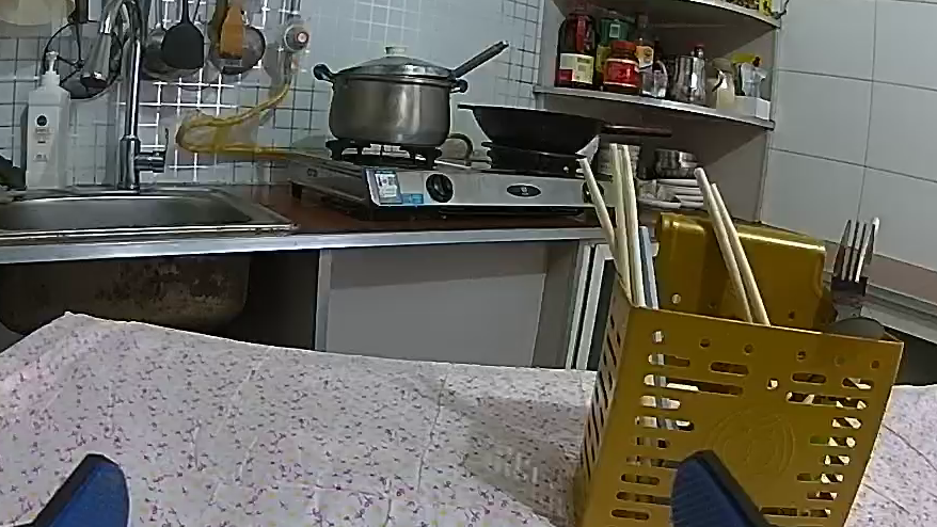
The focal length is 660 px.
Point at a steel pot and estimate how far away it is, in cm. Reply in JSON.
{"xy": [393, 99], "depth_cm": 122.5}
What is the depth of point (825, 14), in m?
1.527
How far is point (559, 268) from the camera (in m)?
1.363
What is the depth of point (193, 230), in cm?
91.5
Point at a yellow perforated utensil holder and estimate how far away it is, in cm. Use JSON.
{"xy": [790, 408], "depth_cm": 27.1}
